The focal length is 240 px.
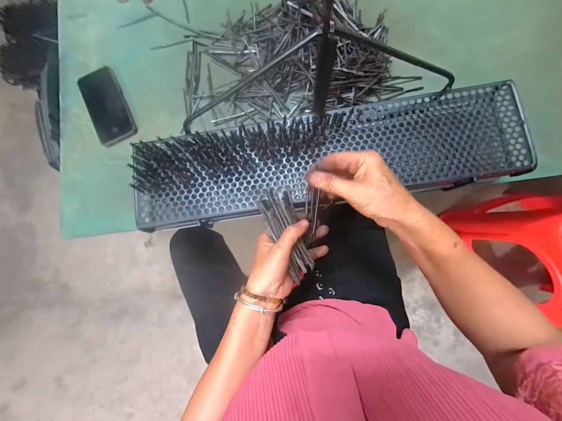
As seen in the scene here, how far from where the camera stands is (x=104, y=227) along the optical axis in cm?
45.6

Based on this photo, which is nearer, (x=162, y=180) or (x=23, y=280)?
(x=162, y=180)

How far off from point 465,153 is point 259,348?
15.87 inches

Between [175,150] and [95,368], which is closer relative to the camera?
[175,150]

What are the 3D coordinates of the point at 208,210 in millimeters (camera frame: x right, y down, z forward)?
(-111, 0, 365)

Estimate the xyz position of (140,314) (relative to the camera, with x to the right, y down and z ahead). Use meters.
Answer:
(-0.635, 0.468, 1.074)

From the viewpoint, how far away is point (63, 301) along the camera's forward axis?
111.9 centimetres

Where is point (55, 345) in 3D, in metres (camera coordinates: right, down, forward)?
(-1.031, 0.618, 1.089)

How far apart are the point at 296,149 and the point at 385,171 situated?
151 mm

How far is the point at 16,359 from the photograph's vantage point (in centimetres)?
105.5

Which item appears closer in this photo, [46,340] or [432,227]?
[432,227]

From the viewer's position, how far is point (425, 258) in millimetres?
285

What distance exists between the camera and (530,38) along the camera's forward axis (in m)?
0.479

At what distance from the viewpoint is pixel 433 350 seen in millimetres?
985

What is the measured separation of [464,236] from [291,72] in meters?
0.834

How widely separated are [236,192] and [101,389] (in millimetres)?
1236

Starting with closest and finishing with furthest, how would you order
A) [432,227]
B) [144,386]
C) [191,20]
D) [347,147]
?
[432,227], [347,147], [191,20], [144,386]

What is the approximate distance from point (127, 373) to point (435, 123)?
140.6 centimetres

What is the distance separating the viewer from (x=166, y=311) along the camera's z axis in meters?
1.033

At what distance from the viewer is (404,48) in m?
0.464

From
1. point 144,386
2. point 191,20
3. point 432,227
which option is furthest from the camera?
point 144,386

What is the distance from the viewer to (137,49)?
51.5 centimetres

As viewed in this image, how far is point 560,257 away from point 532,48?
49.5 cm
